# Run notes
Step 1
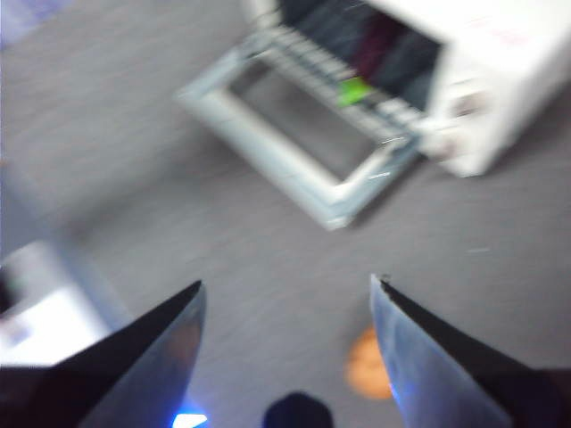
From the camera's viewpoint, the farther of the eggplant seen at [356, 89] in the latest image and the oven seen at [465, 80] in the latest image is the eggplant.
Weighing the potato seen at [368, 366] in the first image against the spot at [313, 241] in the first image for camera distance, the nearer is the potato seen at [368, 366] in the first image.
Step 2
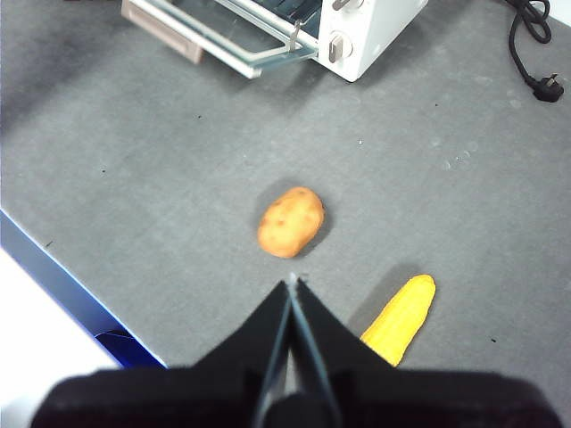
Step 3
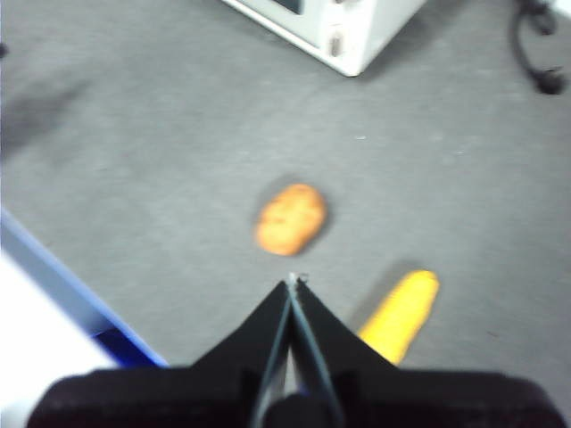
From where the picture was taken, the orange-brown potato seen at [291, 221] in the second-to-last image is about 0.447 m away.
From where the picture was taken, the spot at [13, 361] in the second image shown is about 0.422 m away.
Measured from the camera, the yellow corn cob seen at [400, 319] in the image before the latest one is 0.420 m away.
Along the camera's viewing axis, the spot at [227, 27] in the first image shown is 0.642 m out.
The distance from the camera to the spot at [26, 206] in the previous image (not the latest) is 0.491 m.
